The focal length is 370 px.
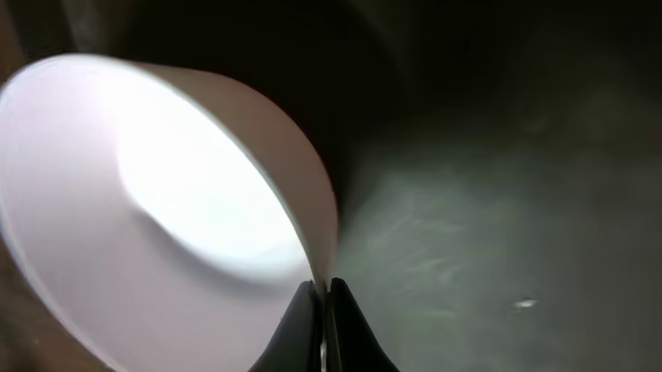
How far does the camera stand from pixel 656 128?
10.2 cm

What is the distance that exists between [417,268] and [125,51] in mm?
138

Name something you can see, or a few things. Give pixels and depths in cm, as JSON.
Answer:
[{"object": "white bowl", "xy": [158, 190], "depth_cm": 14.5}]

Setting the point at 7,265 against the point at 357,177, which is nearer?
the point at 357,177

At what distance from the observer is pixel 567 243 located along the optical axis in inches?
4.80

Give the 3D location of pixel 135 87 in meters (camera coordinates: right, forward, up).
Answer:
(-0.065, 0.120, 0.033)

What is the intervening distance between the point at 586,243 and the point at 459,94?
0.063 m

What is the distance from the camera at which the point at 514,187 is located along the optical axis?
4.68 inches

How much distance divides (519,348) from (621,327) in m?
0.033

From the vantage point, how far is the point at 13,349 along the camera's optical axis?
0.906 feet

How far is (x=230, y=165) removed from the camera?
0.130 metres

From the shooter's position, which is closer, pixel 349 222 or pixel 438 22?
pixel 438 22

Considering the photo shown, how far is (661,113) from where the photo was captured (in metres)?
0.100

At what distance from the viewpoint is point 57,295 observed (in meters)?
0.133

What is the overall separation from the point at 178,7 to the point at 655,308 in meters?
0.185

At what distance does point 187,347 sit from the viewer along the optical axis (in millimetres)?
143

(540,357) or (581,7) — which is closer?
(581,7)

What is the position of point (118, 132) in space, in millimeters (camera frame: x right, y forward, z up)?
(-77, 131, 19)
